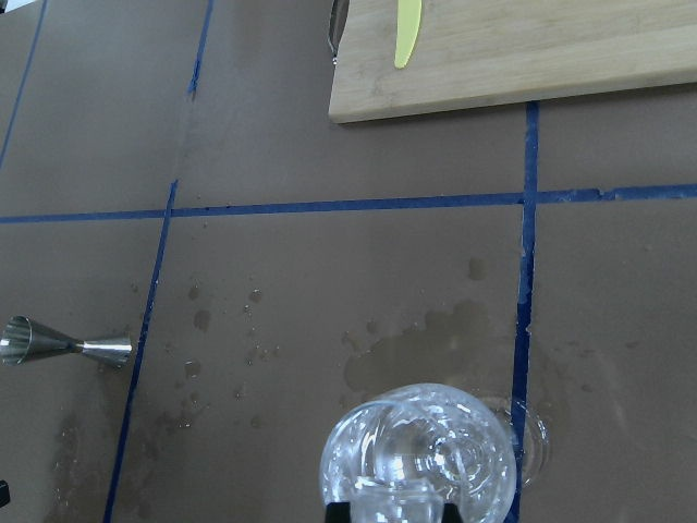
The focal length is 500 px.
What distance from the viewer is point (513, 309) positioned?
382 mm

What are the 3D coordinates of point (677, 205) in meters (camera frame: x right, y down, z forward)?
(0.227, -0.038, 0.347)

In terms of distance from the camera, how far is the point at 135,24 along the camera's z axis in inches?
27.98

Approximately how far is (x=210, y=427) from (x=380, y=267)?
0.229 m

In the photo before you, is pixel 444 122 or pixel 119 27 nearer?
pixel 444 122

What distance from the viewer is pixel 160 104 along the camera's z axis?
642mm

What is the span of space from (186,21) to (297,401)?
20.17 inches

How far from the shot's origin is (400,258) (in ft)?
1.427

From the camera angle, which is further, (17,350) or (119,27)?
(119,27)

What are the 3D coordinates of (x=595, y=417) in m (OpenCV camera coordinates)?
(0.166, 0.107, 0.341)

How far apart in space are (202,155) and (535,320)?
409mm

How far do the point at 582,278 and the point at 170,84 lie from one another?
53.9cm

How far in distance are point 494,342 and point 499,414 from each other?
0.172ft

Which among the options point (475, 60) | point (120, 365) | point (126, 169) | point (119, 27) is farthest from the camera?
point (119, 27)

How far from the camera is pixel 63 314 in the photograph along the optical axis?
2.077ft

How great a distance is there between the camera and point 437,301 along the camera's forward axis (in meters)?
0.411

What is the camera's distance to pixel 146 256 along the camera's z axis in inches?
23.09

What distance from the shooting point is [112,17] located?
0.742m

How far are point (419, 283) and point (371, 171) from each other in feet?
0.392

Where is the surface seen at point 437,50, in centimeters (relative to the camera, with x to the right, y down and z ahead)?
(7.8, -18.6, 44.9)

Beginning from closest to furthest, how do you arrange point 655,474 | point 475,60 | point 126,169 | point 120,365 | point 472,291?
point 655,474 < point 472,291 < point 475,60 < point 120,365 < point 126,169

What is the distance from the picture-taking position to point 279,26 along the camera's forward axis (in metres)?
0.573

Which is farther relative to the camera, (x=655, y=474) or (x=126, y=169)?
(x=126, y=169)
